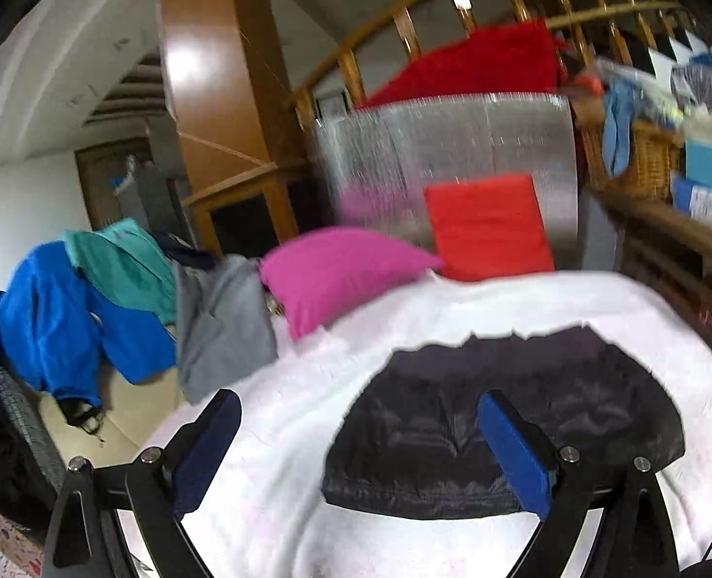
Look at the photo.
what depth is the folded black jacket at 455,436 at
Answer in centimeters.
about 35.4 cm
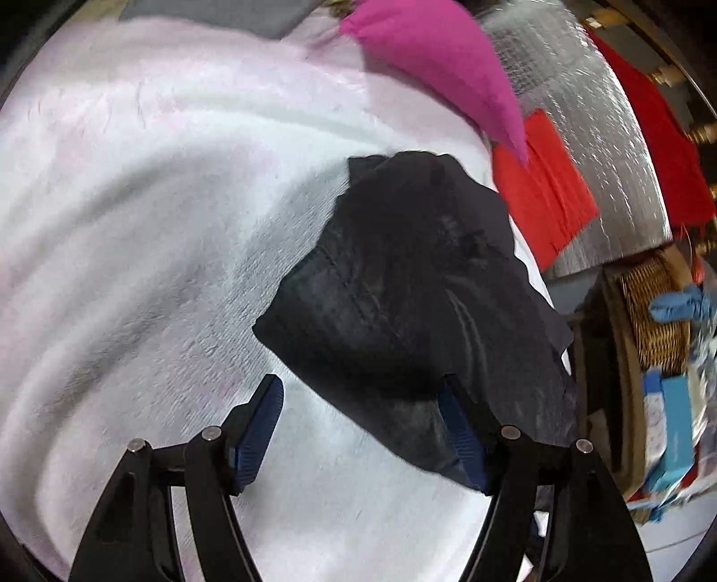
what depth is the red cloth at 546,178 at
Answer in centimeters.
about 59.0 cm
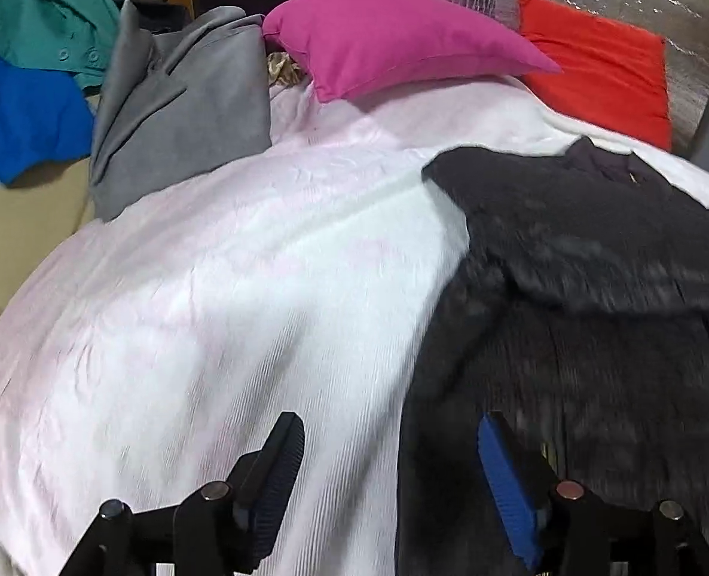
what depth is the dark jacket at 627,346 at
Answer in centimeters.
about 19.8 cm
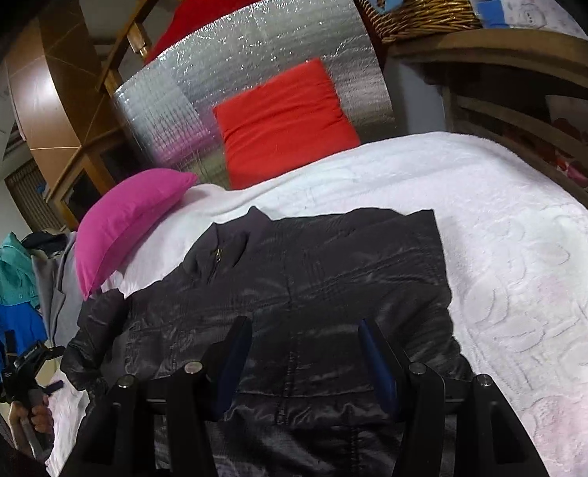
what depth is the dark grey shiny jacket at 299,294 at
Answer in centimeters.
about 21.5 cm
